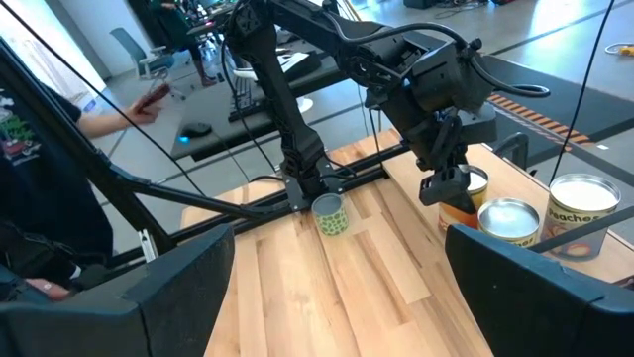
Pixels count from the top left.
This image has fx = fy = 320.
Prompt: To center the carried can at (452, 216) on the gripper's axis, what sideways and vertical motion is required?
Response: 20.1 cm to the right, 16.8 cm down

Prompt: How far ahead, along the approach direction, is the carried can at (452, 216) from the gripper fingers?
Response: 34.3 cm

